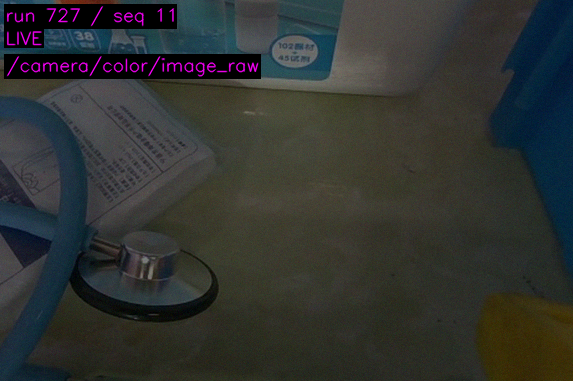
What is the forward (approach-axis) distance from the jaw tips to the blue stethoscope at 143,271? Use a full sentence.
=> The gripper's remaining advance to be level with the blue stethoscope at 143,271 is 0.038 metres.
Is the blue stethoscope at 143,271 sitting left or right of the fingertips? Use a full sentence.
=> The blue stethoscope at 143,271 is positioned to the gripper's left.
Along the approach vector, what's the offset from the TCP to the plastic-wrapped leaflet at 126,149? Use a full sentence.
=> Measured along the approach axis, the fingertips are short of the plastic-wrapped leaflet at 126,149 by 0.084 metres.
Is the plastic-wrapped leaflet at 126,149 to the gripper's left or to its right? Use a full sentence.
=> In this image, the plastic-wrapped leaflet at 126,149 sits on the gripper's left.
